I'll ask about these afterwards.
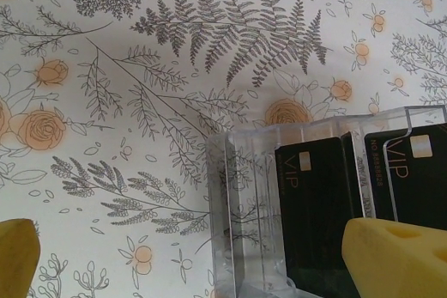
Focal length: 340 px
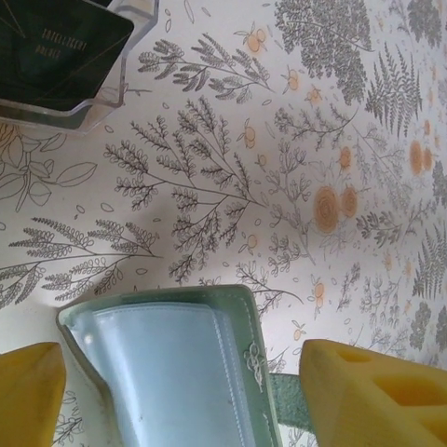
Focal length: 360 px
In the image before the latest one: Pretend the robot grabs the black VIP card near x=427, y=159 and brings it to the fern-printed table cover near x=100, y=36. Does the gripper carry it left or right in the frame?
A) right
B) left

B) left

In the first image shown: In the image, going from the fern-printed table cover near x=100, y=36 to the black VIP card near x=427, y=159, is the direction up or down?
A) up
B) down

B) down

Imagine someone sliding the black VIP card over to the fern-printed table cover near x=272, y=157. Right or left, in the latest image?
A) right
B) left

A) right

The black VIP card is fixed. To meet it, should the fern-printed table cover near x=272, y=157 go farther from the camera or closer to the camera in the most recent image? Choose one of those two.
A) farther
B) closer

B) closer

